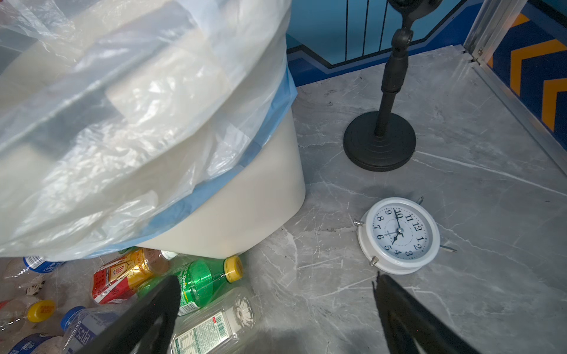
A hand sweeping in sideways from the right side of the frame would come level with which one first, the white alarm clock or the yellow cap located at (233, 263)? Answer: The white alarm clock.
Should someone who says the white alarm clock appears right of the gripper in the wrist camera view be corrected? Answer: No.
